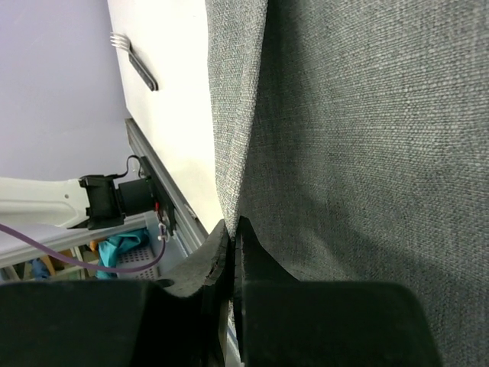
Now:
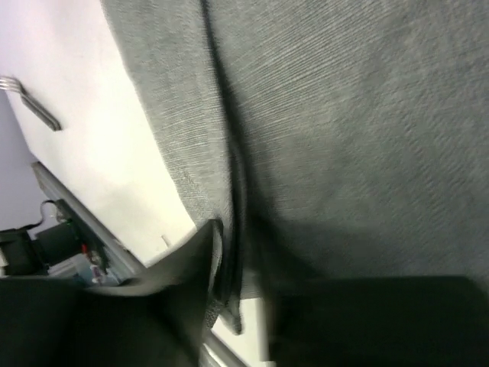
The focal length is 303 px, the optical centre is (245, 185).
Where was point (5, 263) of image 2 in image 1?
[88, 205]
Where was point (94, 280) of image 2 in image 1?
[159, 237]
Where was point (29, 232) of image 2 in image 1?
[114, 181]
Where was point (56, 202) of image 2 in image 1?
[140, 158]
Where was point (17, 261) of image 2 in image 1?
[100, 206]
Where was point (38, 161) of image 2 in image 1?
[131, 118]
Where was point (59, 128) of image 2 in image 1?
[157, 88]
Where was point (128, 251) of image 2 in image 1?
[196, 219]
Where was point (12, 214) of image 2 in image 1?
[103, 161]
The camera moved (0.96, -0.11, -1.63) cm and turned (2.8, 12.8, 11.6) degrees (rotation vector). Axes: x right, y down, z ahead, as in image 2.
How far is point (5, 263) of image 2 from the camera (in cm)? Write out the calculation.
In image 1: (88, 205)
Lens distortion: small
Corrected for the turn = (88, 205) rotated by (-2.8, -12.8, -11.6) degrees = (-2, 268)
Parallax in x = -2 - 5 = -7 px, too small to triangulate
Estimated depth ~ 42.1 cm
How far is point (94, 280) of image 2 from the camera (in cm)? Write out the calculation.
In image 1: (159, 237)
Lens distortion: small
Corrected for the turn = (159, 237) rotated by (-2.8, -12.8, -11.6) degrees = (94, 283)
Parallax in y = 283 - 280 = 3 px, too small to triangulate
Estimated depth ~ 58.5 cm
